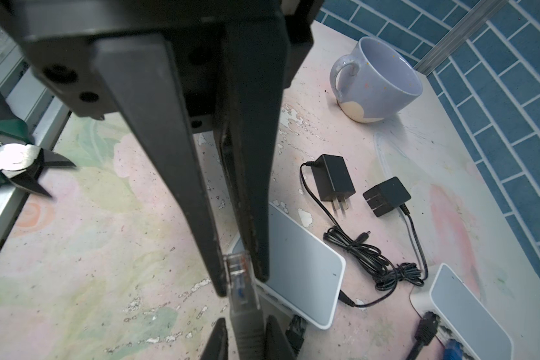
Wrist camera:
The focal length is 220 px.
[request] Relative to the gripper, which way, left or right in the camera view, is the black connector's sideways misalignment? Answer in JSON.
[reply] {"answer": "right"}
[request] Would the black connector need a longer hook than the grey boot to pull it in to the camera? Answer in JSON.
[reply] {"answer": "yes"}
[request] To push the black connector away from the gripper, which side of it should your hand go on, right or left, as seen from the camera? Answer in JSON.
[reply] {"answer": "left"}
